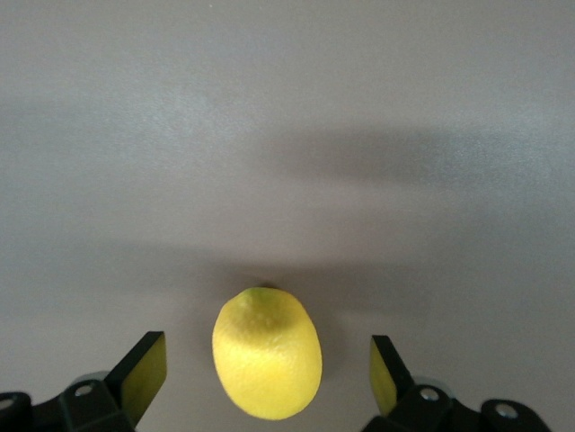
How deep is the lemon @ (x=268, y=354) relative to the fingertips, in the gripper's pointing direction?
1.8 cm
